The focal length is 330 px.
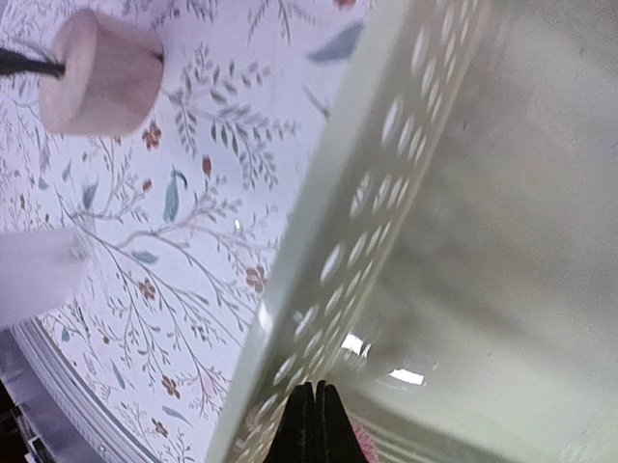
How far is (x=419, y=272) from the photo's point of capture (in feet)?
0.414

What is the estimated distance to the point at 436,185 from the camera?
0.390ft

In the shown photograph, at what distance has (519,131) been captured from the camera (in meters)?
0.102

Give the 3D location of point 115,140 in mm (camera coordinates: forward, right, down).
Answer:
(187, -130, -60)

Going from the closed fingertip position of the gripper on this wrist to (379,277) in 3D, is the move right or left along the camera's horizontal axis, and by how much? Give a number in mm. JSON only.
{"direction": "right", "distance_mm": 27}

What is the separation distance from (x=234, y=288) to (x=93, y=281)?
0.146 meters

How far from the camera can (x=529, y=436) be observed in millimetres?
114

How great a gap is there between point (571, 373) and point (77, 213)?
0.330 meters

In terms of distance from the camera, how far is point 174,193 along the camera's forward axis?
0.171m

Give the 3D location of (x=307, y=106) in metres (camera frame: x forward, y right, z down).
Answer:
(0.135, -0.001, -0.053)

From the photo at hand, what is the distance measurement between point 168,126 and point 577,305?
8.55 inches

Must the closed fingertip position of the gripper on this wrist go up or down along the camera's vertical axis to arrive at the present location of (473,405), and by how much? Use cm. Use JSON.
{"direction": "down", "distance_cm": 2.8}

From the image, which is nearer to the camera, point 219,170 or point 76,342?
point 219,170

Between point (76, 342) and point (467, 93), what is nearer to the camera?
point (467, 93)

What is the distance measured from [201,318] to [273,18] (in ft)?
0.535

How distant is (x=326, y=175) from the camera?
48mm

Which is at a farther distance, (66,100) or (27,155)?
(27,155)

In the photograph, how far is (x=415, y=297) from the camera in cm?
12.8

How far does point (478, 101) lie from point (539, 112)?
25mm

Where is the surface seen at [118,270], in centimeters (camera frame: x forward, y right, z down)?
(20.3, -13.5, 2.8)

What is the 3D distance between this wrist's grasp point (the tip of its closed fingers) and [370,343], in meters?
0.052

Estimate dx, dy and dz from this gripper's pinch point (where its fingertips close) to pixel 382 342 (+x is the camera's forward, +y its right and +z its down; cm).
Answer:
(4.4, 3.0, -0.3)

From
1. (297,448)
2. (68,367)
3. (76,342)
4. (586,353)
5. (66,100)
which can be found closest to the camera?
(297,448)

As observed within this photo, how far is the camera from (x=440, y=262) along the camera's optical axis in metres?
0.122

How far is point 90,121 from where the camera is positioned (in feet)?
0.476

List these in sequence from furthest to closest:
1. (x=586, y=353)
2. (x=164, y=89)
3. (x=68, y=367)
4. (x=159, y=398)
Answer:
(x=68, y=367) > (x=159, y=398) > (x=164, y=89) > (x=586, y=353)

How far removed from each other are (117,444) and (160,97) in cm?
35.6
